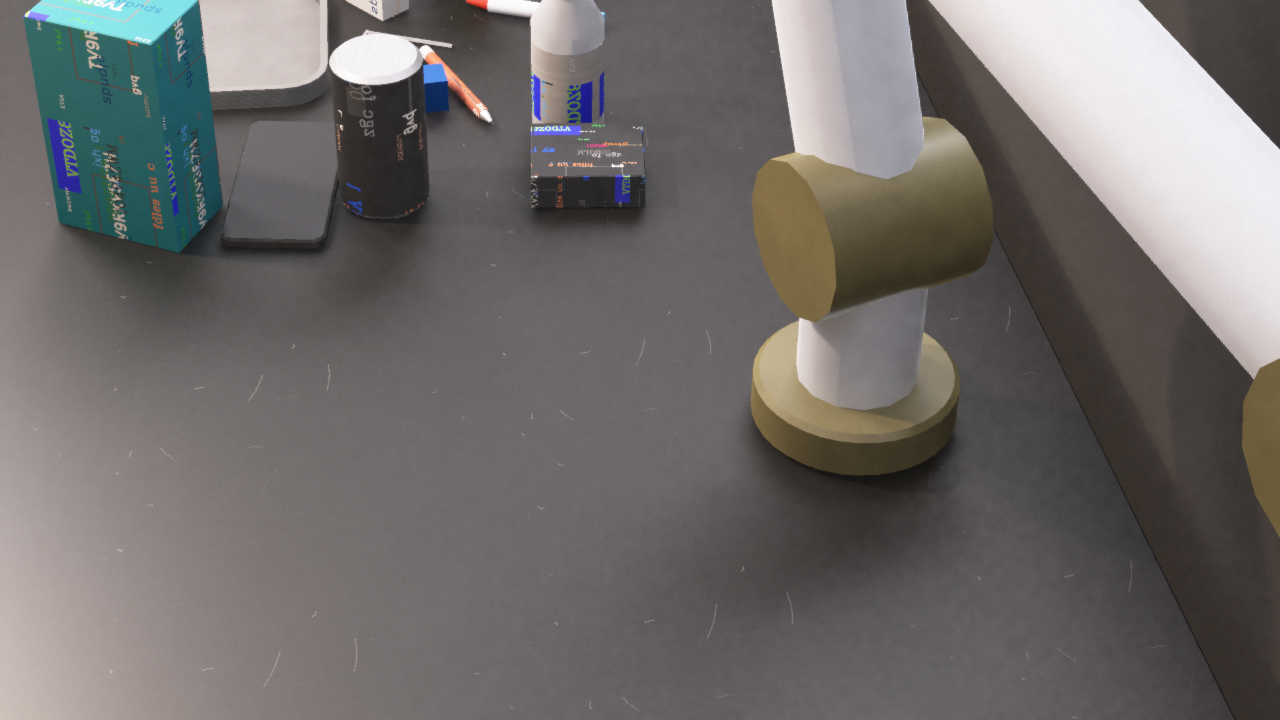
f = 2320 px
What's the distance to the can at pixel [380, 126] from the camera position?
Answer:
Maybe 5.4 feet.
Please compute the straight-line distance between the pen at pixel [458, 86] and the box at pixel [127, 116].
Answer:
Approximately 1.0 feet.
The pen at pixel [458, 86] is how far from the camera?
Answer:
Its depth is about 6.0 feet.
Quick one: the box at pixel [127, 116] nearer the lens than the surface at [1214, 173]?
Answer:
no
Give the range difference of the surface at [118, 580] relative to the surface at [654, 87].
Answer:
Roughly -1.5 feet.
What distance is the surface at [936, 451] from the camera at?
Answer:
Its depth is about 4.9 feet.
